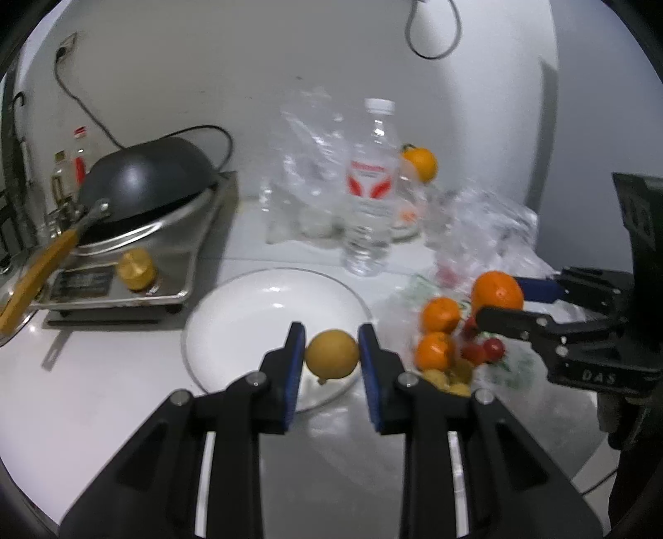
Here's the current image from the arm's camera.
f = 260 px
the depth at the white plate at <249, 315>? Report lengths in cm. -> about 26 cm
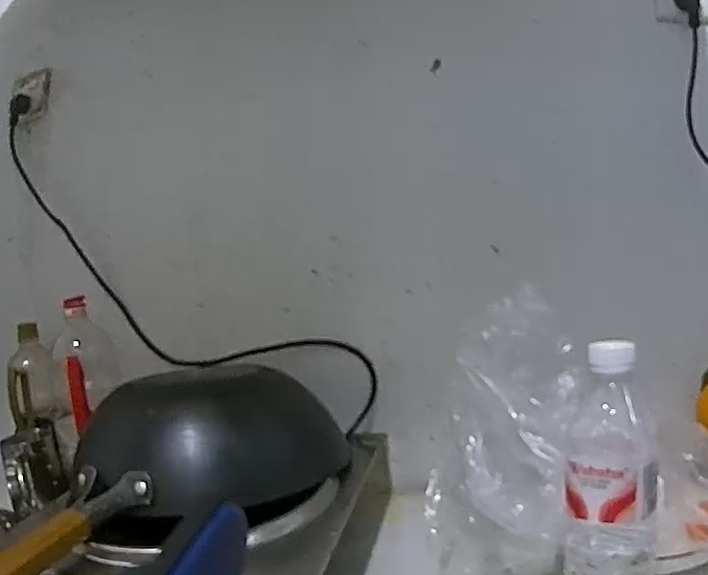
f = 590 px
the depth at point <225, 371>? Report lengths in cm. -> about 62 cm
